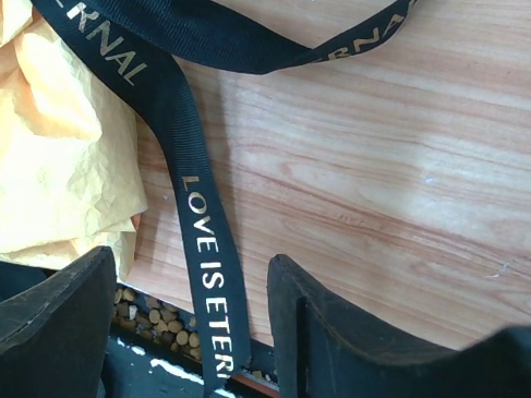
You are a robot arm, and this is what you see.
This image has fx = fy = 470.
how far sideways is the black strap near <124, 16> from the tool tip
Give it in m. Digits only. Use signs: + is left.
+0.021
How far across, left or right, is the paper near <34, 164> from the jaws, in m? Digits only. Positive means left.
+0.058
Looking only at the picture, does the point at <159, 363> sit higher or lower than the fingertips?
lower
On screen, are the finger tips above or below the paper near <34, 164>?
below
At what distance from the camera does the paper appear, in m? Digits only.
0.170
